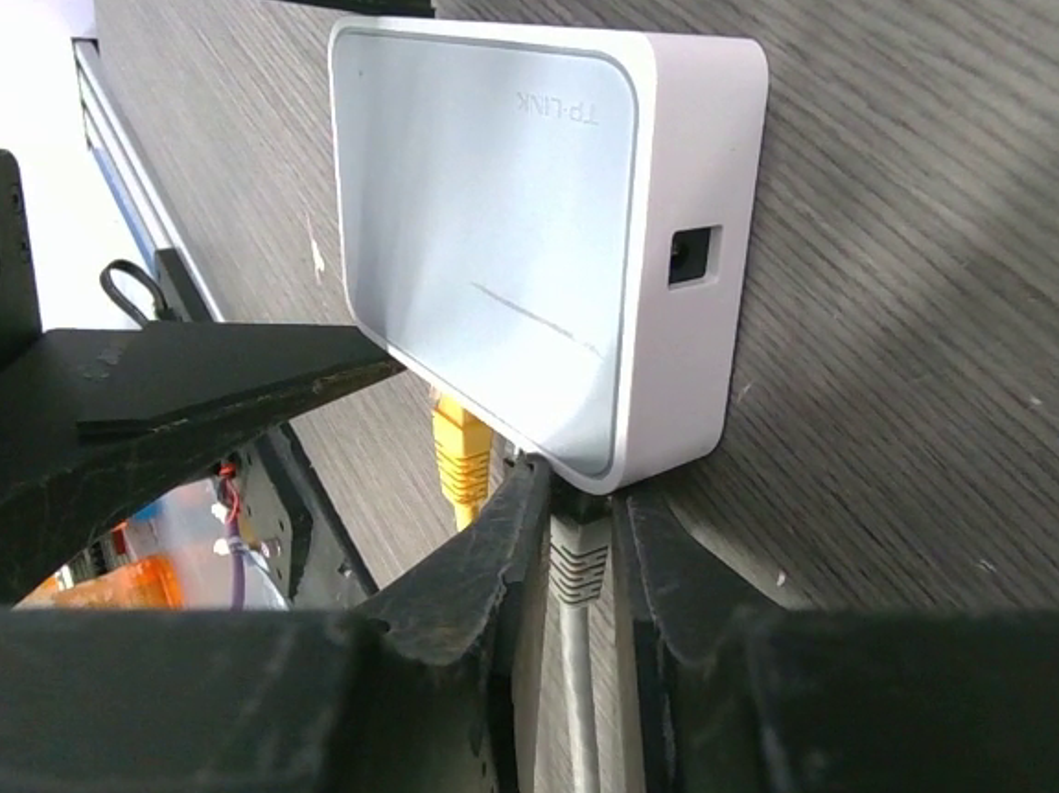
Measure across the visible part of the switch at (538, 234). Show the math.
Real size ≈ 6.6 cm
Endpoints: (525, 449), (551, 26)
Apparent size = √((551 - 525)² + (449 - 26)²) = 424 px
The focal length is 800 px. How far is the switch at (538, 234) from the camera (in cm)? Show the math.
Depth = focal length × real size / apparent size = 800 × 6.6 / 424 = 12.5 cm
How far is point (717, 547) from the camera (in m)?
0.14
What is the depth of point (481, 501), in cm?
18.6
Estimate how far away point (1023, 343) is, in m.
0.09
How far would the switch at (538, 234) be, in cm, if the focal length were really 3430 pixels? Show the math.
Depth = focal length × real size / apparent size = 3430 × 6.6 / 424 = 53.4 cm
